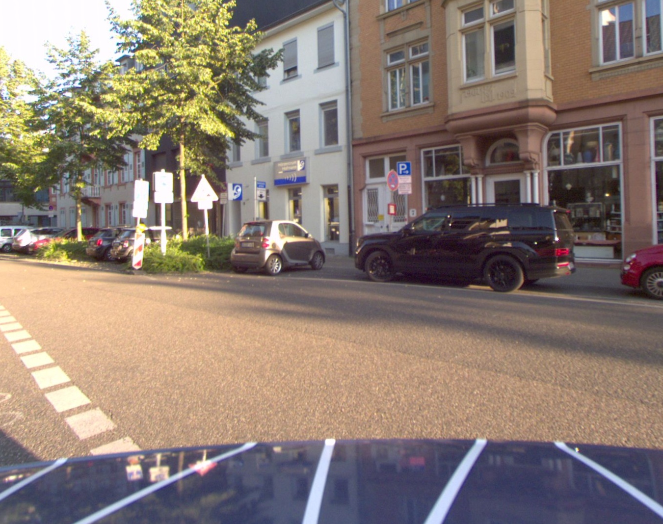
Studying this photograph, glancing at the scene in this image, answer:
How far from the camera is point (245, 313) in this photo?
304 inches

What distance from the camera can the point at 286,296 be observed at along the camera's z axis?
9.41 metres

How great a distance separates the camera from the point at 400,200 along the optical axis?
16263 mm

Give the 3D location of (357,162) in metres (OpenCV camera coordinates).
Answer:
(1.00, -3.90, 17.00)

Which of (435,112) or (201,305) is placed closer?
(201,305)

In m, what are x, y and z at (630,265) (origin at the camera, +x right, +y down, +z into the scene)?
(5.52, 0.04, 8.30)

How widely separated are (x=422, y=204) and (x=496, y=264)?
7.08 metres

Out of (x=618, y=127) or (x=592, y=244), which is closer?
(x=618, y=127)

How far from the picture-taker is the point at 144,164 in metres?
28.7

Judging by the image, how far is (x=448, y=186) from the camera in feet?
56.9

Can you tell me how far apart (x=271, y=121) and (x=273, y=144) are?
1.07m

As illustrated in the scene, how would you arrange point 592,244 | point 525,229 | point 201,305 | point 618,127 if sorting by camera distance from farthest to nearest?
point 592,244 → point 618,127 → point 525,229 → point 201,305

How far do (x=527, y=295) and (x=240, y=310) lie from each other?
19.1 ft

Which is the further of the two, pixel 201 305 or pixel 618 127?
pixel 618 127

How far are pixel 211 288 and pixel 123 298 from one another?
77.0 inches

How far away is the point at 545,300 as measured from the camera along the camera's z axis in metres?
8.80

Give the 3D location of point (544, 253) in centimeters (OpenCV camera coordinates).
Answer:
(388, -18, 817)

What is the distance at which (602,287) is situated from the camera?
10178 mm

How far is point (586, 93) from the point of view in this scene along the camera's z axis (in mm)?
11573

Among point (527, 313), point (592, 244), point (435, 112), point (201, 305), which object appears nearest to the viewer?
point (527, 313)

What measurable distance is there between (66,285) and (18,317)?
14.0 feet

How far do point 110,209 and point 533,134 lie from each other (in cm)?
3101

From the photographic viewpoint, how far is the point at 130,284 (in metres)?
12.1
